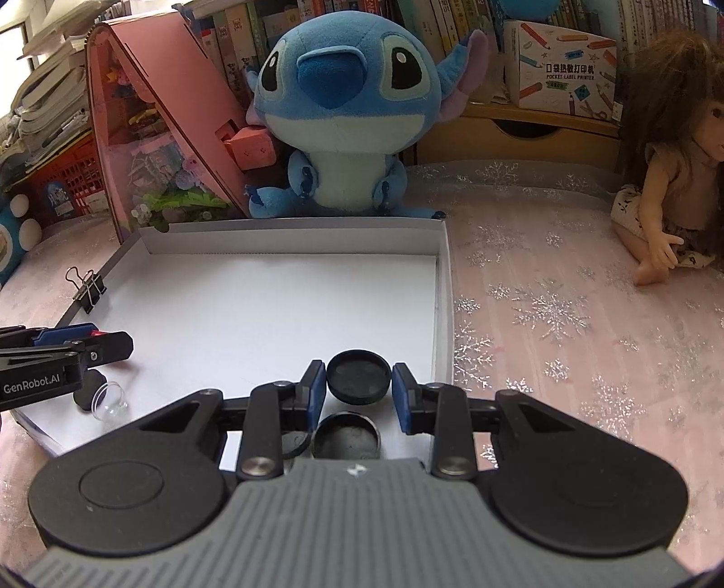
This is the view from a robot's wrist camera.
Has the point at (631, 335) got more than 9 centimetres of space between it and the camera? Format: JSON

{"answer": true}

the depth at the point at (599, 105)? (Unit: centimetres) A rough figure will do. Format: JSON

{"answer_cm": 25}

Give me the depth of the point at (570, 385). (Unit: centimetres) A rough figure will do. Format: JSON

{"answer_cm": 16}

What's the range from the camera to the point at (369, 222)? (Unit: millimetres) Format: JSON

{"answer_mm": 245}

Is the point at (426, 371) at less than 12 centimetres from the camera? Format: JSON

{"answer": false}

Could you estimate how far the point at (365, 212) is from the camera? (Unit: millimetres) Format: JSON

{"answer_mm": 255}

